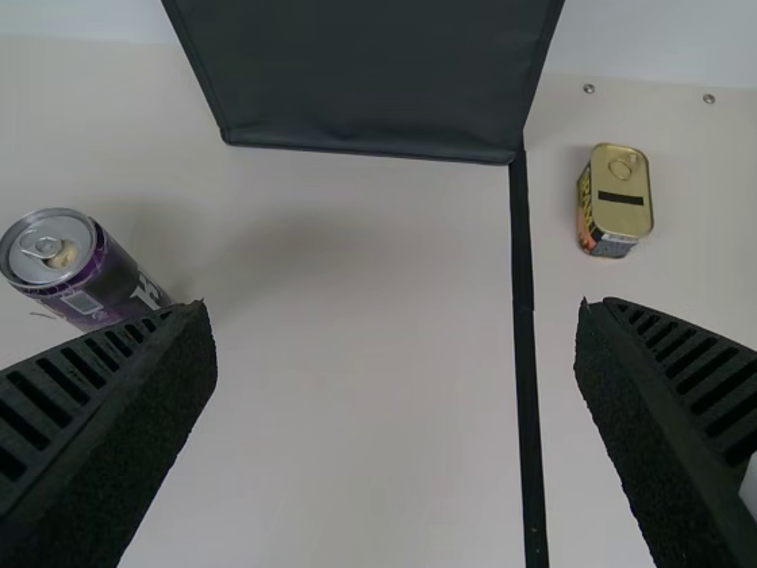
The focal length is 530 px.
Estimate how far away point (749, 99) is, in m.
0.613
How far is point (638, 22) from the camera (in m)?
0.549
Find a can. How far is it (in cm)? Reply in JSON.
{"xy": [83, 279], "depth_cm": 30.7}
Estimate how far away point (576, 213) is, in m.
0.519
